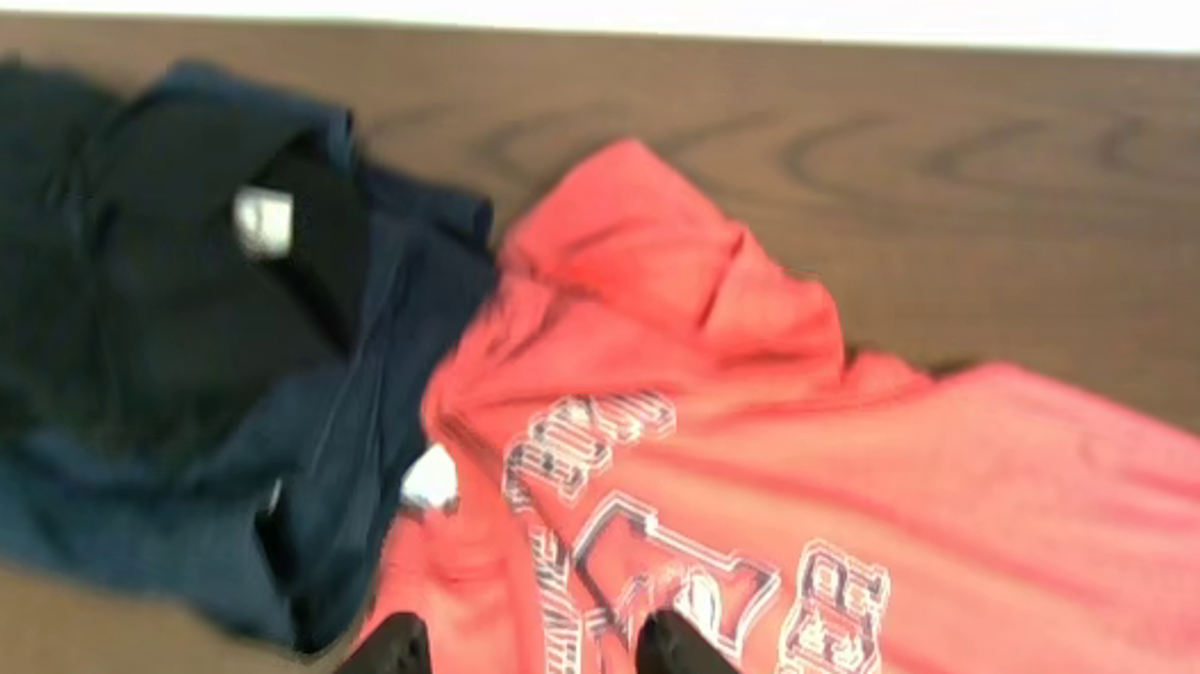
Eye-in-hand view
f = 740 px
> Would you mind estimating how wide the small white tag near (260, 206) is (inches)? Tell me briefly.
About 1.0 inches.
> Ranking the small white tag near (260, 206) and the black garment near (71, 308) by distance from the camera, which comes out farther? Tell me briefly.
The small white tag is more distant.
> Compute the norm of the vector from the small white tag near (260, 206) to the orange-red garment near (952, 547). Answer in inches. Tell me briefly.
My estimate is 16.6 inches.
